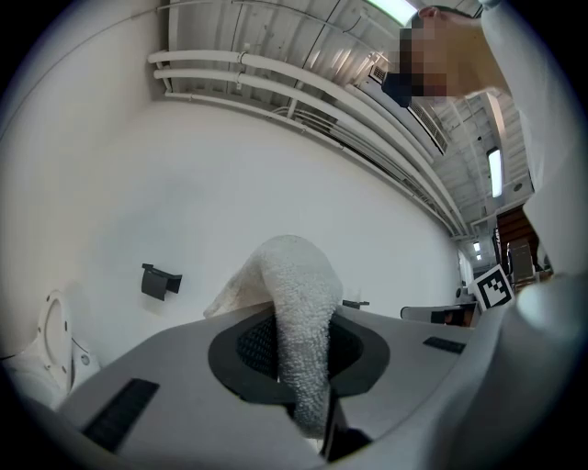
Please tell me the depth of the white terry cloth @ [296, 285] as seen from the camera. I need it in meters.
approx. 0.08 m
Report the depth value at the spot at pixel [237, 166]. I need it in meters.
approx. 0.92 m
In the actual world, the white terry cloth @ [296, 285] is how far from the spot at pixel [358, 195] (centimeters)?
approx. 145 cm
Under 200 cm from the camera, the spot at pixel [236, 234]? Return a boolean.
true
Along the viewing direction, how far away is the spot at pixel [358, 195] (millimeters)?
approx. 1301 mm
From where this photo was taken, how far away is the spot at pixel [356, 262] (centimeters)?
approx. 105 cm
